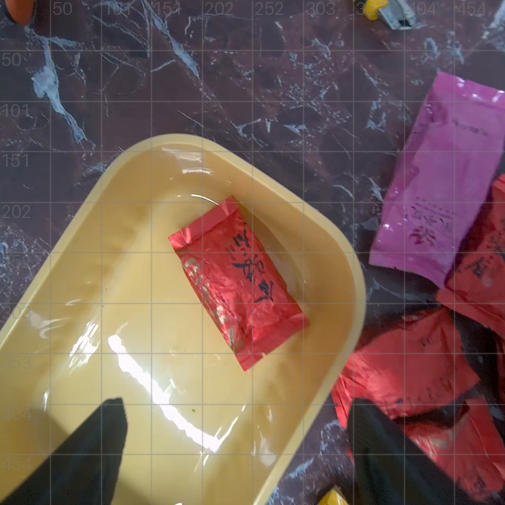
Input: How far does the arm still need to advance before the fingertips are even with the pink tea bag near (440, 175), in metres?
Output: 0.135
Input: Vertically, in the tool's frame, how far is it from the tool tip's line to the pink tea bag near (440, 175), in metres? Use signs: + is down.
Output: -0.043
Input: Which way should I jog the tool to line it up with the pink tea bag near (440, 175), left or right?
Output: right
